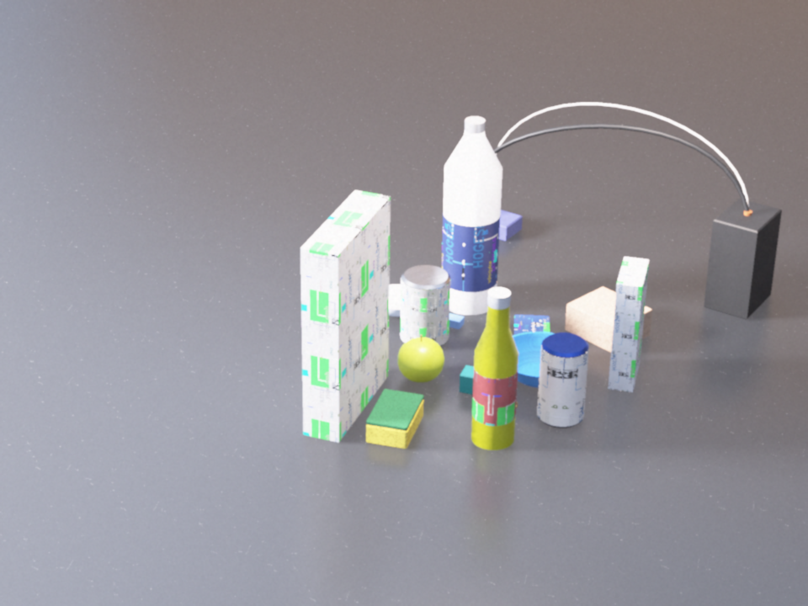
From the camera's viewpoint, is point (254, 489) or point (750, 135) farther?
point (750, 135)

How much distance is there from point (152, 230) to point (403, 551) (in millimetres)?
994

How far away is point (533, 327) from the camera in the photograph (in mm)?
2746

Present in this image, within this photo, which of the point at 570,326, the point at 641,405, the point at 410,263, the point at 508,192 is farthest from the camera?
the point at 508,192

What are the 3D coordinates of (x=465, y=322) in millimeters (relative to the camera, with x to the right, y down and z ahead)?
(96, 31, 2759)

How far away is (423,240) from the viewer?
300.6cm

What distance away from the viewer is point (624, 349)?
100.56 inches

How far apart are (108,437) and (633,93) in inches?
61.21

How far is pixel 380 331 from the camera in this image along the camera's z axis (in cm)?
254.4

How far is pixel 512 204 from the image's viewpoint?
10.285 ft

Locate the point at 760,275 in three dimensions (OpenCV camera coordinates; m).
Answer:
(0.557, -0.043, 2.775)

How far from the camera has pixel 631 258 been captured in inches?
101.35

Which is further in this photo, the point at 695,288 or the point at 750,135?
the point at 750,135

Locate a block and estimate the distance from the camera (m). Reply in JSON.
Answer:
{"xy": [455, 321], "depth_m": 2.737}

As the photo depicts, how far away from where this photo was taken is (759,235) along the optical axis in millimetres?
2716

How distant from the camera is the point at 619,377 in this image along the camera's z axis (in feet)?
8.46

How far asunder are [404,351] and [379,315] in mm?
83

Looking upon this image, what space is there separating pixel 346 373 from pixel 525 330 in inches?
16.09
